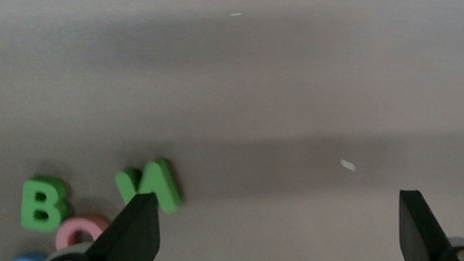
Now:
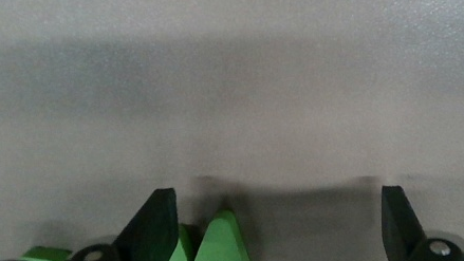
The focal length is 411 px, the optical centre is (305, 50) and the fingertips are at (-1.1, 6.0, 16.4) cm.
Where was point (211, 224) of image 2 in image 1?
[149, 167]
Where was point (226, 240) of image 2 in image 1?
[159, 177]
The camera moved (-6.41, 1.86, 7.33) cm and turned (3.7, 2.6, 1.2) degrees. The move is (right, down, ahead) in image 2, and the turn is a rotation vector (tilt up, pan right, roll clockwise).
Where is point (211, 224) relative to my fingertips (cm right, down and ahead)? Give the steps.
Match in image 1: (149, 167)
Lens distortion: small
Corrected for the turn = (149, 167) rotated by (-3.7, -2.6, -1.2) degrees = (127, 202)
Parallax in x = 127 - 211 = -84 px
Pixels from centre = 127 - 305 = -178 px
Depth = (focal length · move right - pixels from centre · move ahead) / parallax = (411 · (-6.41) - (-178) · 7.33) / (-84) = (-2634.51 - (-1304.74)) / (-84) = -1329.77 / (-84) = 15.8 cm
Right of the camera = (x - centre x) · depth / focal length = (211 - 305) · 15.8 / 411 = -3.6 cm
Down from the camera = (y - centre y) · depth / focal length = (224 - 50) · 15.8 / 411 = 6.7 cm
From the fingertips = (right, down, depth) - fingertips = (-3.6, 6.7, 15.8) - (-1.1, 6.0, 16.4) = (-2.5, 0.7, -0.6) cm
Between the fingers? maybe
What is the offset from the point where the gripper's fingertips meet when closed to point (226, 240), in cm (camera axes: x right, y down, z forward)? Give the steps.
Match in image 1: (159, 177)
Lens distortion: small
Corrected for the turn = (159, 177) rotated by (-3.7, -2.6, -1.2) degrees = (137, 213)
Parallax in x = 137 - 226 = -89 px
Pixels from centre = 137 - 305 = -168 px
Depth = (focal length · move right - pixels from centre · move ahead) / parallax = (411 · (-6.41) - (-168) · 7.33) / (-89) = (-2634.51 - (-1231.44)) / (-89) = -1403.07 / (-89) = 15.8 cm
Right of the camera = (x - centre x) · depth / focal length = (226 - 305) · 15.8 / 411 = -3.0 cm
Down from the camera = (y - centre y) · depth / focal length = (240 - 50) · 15.8 / 411 = 7.3 cm
From the fingertips = (right, down, depth) - fingertips = (-3.0, 7.3, 15.8) - (-1.1, 6.0, 16.4) = (-1.9, 1.3, -0.6) cm
Between the fingers? maybe
